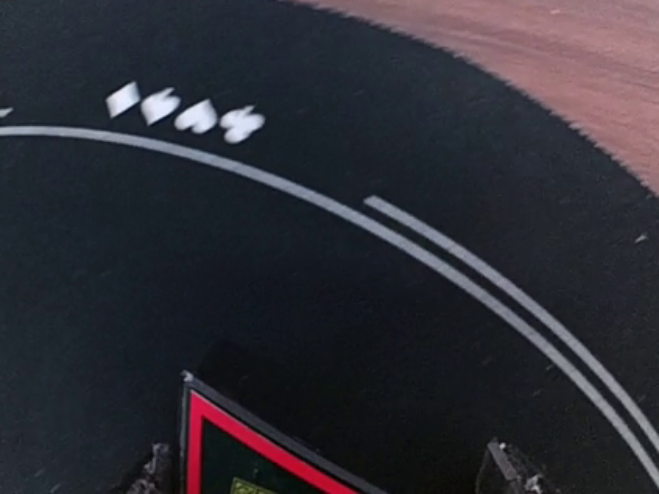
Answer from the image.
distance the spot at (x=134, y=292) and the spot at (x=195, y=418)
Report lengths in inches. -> The spot at (x=134, y=292) and the spot at (x=195, y=418) are 1.3 inches apart.
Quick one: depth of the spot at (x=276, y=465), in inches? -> The camera's distance to the spot at (x=276, y=465) comes out to 3.6 inches.
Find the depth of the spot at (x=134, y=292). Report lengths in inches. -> The spot at (x=134, y=292) appears at a camera distance of 4.4 inches.
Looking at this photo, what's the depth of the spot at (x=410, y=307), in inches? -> The distance from the camera to the spot at (x=410, y=307) is 4.4 inches.
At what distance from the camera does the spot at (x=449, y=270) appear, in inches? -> In this image, the depth of the spot at (x=449, y=270) is roughly 4.5 inches.
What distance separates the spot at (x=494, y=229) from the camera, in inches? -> The camera's distance to the spot at (x=494, y=229) comes out to 4.6 inches.
